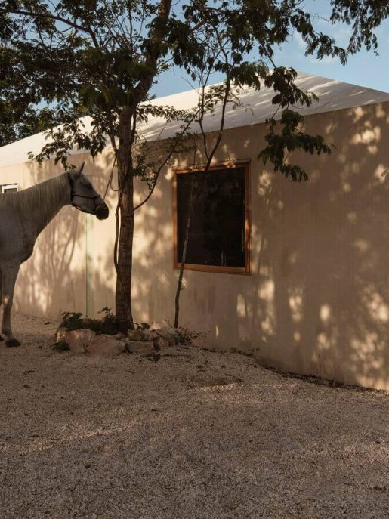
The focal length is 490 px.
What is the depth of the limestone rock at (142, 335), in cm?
527.3
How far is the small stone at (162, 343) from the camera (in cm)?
526.4
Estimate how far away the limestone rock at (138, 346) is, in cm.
509.4
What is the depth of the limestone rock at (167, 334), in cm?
545.7
